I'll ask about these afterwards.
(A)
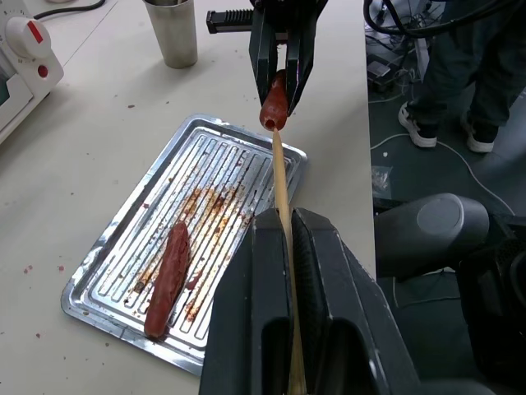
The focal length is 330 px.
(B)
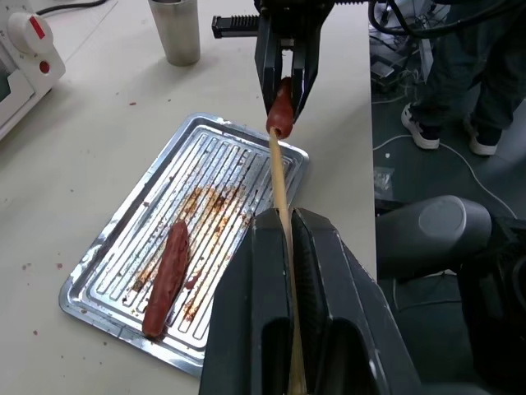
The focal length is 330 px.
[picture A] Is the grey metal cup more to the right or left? left
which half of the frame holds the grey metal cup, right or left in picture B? left
